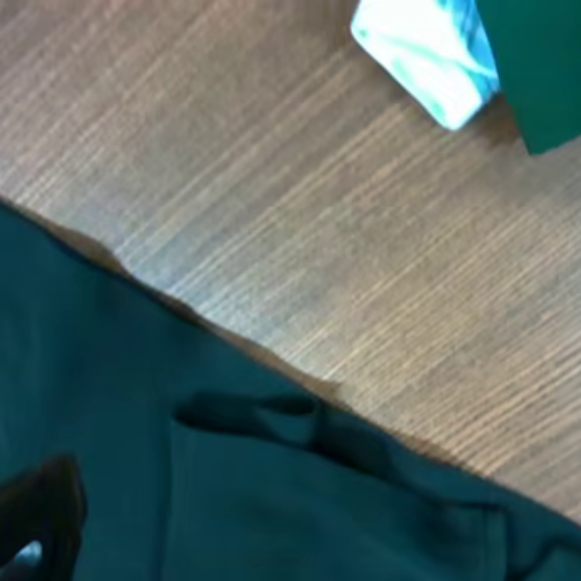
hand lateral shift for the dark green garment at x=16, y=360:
14.8 cm to the left
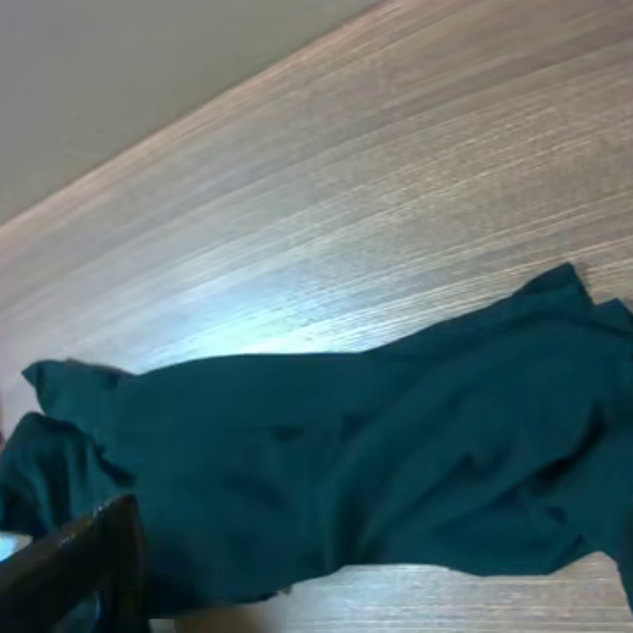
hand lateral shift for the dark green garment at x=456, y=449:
3.7 cm to the right
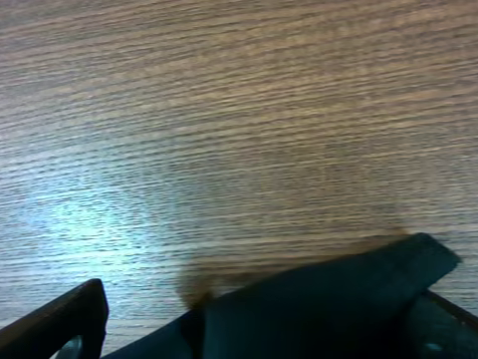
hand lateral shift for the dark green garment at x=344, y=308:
2.6 cm to the right
